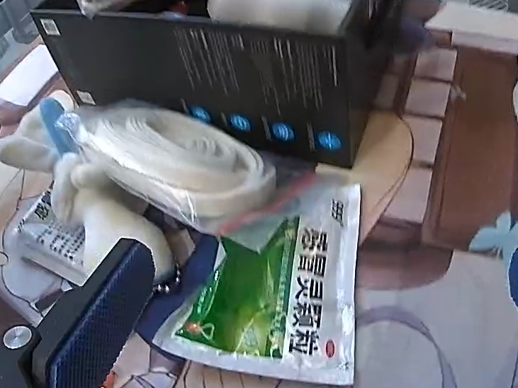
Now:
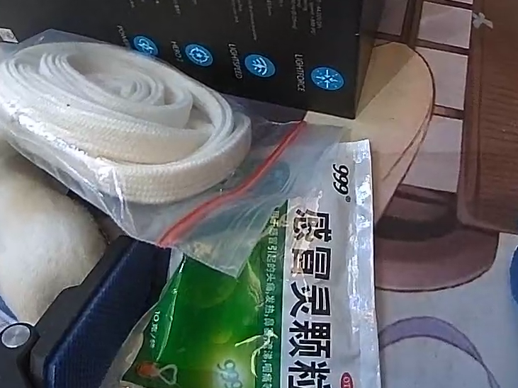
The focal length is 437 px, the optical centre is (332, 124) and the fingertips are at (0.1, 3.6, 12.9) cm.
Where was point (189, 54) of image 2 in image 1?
[233, 122]
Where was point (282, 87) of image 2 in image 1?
[298, 147]
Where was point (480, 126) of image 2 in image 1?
[446, 174]
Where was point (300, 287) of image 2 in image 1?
[303, 280]
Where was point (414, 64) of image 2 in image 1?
[399, 129]
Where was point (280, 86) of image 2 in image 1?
[297, 146]
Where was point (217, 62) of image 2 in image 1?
[252, 128]
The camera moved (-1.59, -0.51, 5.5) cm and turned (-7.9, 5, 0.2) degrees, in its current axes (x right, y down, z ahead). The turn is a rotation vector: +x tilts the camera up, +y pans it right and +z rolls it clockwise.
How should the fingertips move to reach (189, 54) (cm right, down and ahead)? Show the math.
Same point in image 1: (233, 122)
Lens distortion: small
Corrected for the turn = (233, 122) rotated by (7.9, -5, -0.2) degrees = (191, 61)
Parallax in y = 61 - 54 = 7 px, too small to triangulate
Depth: about 13.6 cm
Right of the camera: about -4.7 cm
Down from the camera: about -2.3 cm
From the fingertips = (right, down, depth) - fingertips = (-4.7, -2.3, 13.6) - (0.1, 3.6, 12.9) = (-4.8, -5.9, 0.7) cm
Between the fingers? no
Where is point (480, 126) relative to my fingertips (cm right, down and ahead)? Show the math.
Same point in image 1: (446, 174)
Lens distortion: small
Corrected for the turn = (446, 174) rotated by (7.9, -5, -0.2) degrees = (406, 113)
Parallax in x = 406 - 480 = -74 px
Pixels from centre = 406 - 332 = 74 px
Depth = (focal length * move right - pixels from centre * move ahead) / parallax = (437 * (-1.59) - 74 * 5.5) / (-74) = (-694.83 - 407) / (-74) = -1101.83 / (-74) = 14.9 cm
Right of the camera: about 5.3 cm
Down from the camera: about 0.1 cm
From the fingertips = (right, down, depth) - fingertips = (5.3, 0.1, 14.9) - (0.1, 3.6, 12.9) = (5.2, -3.5, 2.0) cm
Between the fingers? no
